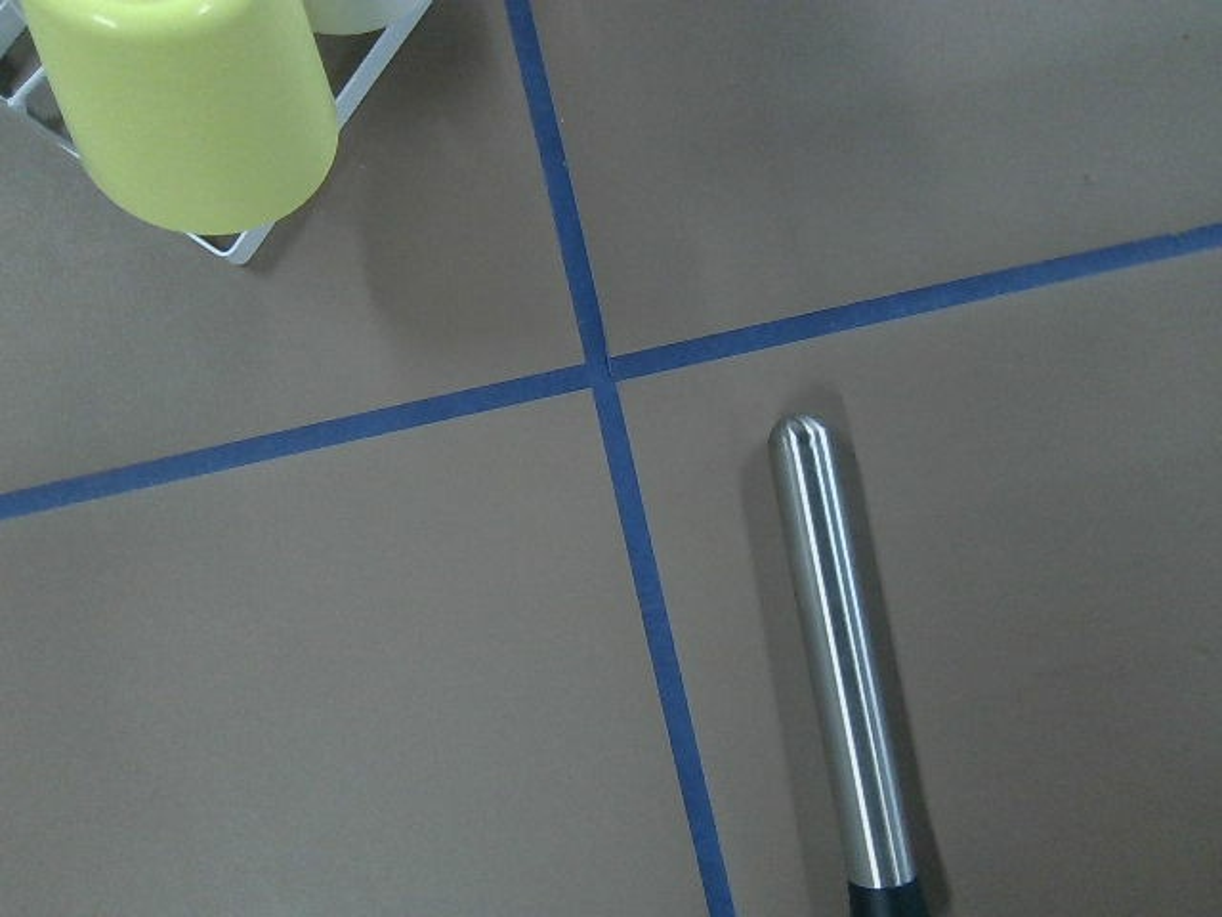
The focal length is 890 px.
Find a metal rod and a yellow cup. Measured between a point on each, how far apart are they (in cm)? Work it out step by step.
Metal rod: at (837, 654), depth: about 33.1 cm
Yellow cup: at (197, 106), depth: about 22.3 cm
Gap across the image: about 24.8 cm
Depth gap = 33.1 - 22.3 = 10.8 cm
Total distance = sqrt(gap across the image^2 + depth gap^2) = sqrt(24.8^2 + 10.8^2) = 27.0 cm
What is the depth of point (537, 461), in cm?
34.8
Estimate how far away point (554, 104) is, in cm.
35.1
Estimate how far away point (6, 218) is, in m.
0.35
